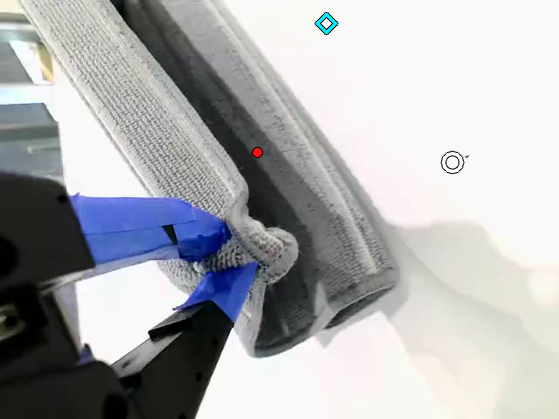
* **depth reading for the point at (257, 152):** 186 mm
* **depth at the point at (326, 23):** 169 mm
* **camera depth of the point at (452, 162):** 138 mm
